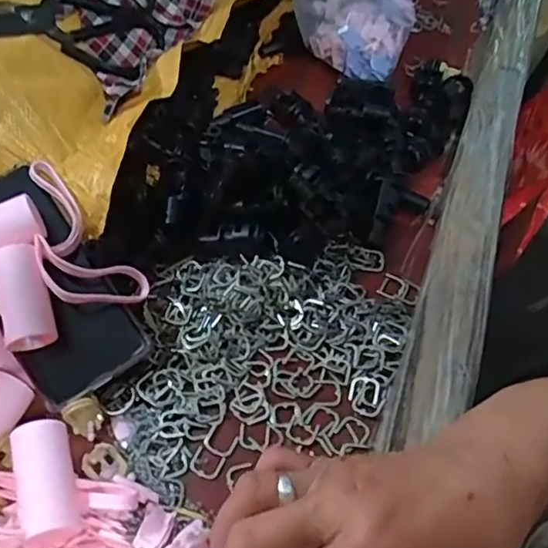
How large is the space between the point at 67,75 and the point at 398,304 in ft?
1.049

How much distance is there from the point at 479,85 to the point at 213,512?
0.445 m

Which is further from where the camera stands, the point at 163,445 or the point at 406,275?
the point at 406,275

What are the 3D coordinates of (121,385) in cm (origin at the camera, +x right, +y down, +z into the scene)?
(-10.0, 7.4, 38.3)

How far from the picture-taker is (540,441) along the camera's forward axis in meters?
0.243

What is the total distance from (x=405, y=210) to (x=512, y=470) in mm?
278

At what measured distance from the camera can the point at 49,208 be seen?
15.90 inches

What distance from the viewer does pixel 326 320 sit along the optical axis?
416mm

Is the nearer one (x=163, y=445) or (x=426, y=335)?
(x=163, y=445)

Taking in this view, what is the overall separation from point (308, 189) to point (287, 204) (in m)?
0.020

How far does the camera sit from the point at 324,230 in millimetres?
434

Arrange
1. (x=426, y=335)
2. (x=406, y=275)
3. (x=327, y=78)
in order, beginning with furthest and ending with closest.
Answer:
(x=327, y=78)
(x=406, y=275)
(x=426, y=335)

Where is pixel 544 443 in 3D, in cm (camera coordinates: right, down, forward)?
(10.8, 6.8, 24.2)

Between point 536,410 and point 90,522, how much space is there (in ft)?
0.774

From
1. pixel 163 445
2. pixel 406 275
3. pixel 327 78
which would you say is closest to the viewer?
pixel 163 445

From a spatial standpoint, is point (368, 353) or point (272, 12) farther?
point (272, 12)

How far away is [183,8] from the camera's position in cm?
56.5

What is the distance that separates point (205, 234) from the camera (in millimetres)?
442

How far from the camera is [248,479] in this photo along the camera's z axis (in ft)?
0.777

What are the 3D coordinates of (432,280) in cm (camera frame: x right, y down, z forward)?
(11.2, 0.5, 42.9)

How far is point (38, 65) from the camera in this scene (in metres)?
0.451

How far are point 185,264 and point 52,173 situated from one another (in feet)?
0.375

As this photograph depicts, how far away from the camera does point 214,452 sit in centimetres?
36.2
